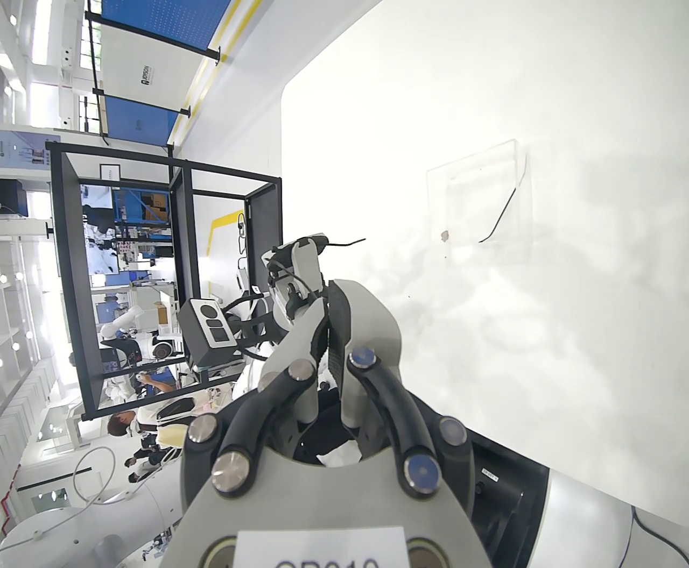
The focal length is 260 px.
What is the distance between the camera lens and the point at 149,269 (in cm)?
421.4

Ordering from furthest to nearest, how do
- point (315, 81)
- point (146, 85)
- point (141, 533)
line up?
1. point (146, 85)
2. point (315, 81)
3. point (141, 533)

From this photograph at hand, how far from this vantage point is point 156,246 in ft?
13.971

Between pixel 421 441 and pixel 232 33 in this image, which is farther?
pixel 232 33

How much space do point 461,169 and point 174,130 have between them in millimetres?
5903

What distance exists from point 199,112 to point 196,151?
626 mm

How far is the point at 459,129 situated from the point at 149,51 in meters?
4.721

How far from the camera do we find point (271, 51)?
7.193ft

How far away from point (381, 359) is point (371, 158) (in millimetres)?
406

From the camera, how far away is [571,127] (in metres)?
0.218

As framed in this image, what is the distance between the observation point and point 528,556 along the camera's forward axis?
0.434 m

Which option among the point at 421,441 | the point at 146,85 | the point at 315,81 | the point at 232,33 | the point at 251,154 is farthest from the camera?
the point at 146,85

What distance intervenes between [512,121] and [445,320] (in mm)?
241

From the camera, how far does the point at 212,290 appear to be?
11.841 ft

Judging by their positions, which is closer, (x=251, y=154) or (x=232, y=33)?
(x=251, y=154)

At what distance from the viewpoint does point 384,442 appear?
71mm

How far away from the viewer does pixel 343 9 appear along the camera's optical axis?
4.910ft

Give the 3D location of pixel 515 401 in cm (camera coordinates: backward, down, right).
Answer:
(-27.8, 12.7, 19.8)

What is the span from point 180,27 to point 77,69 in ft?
8.050

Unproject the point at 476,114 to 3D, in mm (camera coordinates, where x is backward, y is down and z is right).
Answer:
(-284, -200, 163)

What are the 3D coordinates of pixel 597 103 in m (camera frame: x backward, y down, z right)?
(-0.200, -0.164, 0.232)

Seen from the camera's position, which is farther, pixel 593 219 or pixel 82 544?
pixel 82 544

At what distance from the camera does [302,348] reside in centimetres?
9.6
